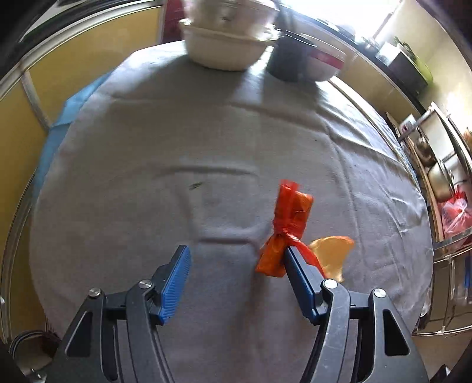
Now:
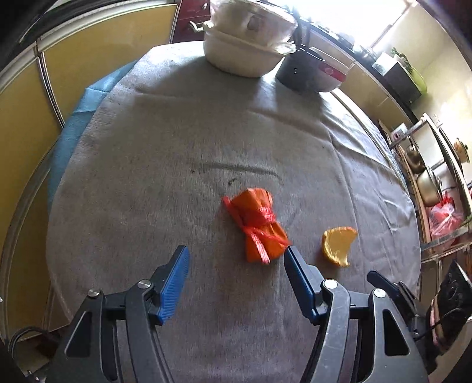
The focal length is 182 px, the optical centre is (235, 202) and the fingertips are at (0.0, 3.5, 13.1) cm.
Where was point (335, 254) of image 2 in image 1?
[326, 268]
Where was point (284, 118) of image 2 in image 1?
[273, 112]
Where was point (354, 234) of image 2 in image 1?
[352, 243]
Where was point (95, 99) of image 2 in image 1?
[74, 110]
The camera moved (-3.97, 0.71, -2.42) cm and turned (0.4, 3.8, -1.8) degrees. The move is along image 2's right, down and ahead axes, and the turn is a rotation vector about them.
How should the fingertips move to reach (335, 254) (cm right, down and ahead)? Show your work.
In image 1: (326, 268)
Lens distortion: too large to triangulate
Depth ≈ 18.9 cm
Right of the camera ≈ 12.1 cm
Down from the camera ≈ 6.3 cm
Offset = (right, down, depth) - fingertips = (12.1, 6.3, 18.9) - (0.0, 3.5, 13.1) = (12.1, 2.8, 5.8) cm
If I closed now, would that point be between the fingertips? no
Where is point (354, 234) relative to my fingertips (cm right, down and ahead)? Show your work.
In image 1: (352, 243)
Lens distortion: too large to triangulate
Depth ≈ 19.0 cm
Right of the camera ≈ 14.9 cm
Down from the camera ≈ 4.0 cm
Offset = (right, down, depth) - fingertips = (14.9, 4.0, 19.0) - (0.0, 3.5, 13.1) = (14.9, 0.5, 5.9) cm
If I closed now, would that point be between the fingertips? no
